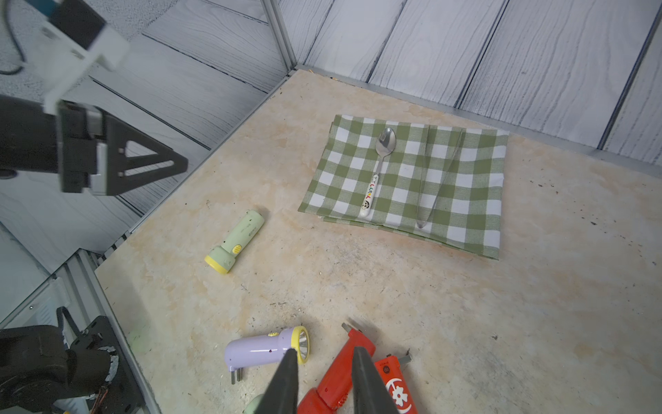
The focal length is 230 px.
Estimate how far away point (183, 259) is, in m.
0.464
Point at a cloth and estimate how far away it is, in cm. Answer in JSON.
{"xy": [424, 174], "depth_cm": 40.2}
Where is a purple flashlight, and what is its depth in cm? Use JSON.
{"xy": [260, 350], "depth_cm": 32.4}
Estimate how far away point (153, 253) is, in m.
0.488
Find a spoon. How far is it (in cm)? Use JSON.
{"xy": [384, 145], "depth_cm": 43.4}
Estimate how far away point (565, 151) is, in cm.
37.0
